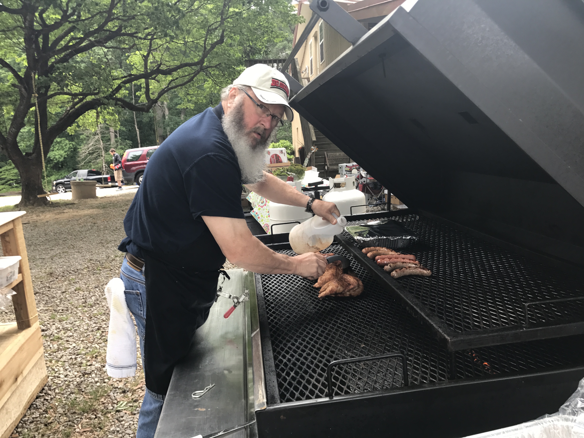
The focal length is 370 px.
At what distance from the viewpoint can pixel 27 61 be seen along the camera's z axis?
12211 millimetres

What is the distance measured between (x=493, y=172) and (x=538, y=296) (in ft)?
2.95

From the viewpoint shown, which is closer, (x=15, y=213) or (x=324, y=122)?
(x=324, y=122)

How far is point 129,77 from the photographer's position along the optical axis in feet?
49.3

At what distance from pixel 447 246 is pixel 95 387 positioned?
11.2ft

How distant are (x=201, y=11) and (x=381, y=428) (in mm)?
16162

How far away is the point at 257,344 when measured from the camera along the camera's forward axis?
163 centimetres

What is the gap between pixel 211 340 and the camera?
2.11m

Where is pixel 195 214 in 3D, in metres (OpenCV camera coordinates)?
(-0.44, -0.02, 1.69)

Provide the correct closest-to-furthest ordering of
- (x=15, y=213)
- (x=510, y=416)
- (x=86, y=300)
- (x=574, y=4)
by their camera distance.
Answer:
(x=574, y=4)
(x=510, y=416)
(x=15, y=213)
(x=86, y=300)

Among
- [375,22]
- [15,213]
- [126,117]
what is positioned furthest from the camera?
[126,117]

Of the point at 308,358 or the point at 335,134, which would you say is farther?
the point at 335,134

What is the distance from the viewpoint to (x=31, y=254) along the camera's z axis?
8.24 m

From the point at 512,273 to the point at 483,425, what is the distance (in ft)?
2.85

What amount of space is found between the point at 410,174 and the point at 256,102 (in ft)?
5.03

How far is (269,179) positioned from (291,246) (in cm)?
55

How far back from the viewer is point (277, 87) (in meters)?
1.91

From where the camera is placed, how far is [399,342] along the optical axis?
182cm

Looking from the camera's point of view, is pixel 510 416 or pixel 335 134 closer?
pixel 510 416

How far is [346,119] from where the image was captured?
2.58m

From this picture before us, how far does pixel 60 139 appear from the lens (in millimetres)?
34812

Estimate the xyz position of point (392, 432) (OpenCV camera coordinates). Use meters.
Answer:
(0.36, 0.77, 1.32)

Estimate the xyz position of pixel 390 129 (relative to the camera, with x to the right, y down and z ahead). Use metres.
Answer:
(0.70, -0.64, 2.61)
